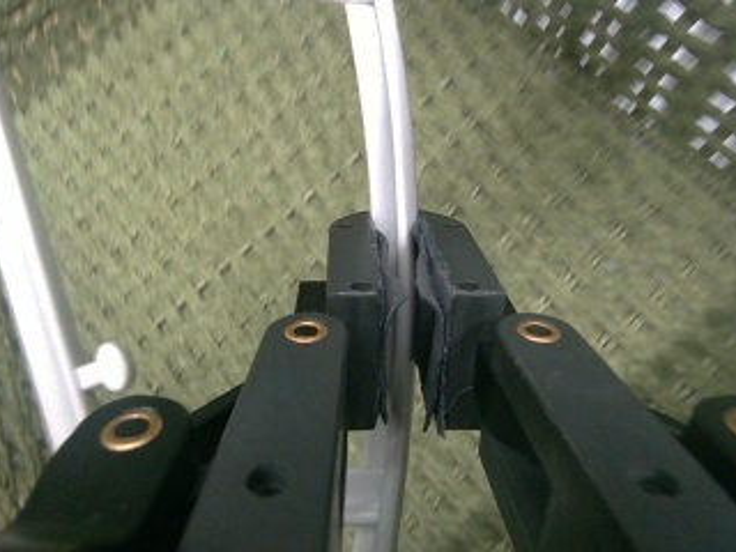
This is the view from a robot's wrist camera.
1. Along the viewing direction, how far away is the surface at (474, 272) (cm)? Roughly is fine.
9cm
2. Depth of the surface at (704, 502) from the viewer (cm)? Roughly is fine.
5cm
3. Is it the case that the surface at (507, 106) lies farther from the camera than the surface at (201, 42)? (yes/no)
no
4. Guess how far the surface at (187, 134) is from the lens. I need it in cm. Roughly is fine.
24cm
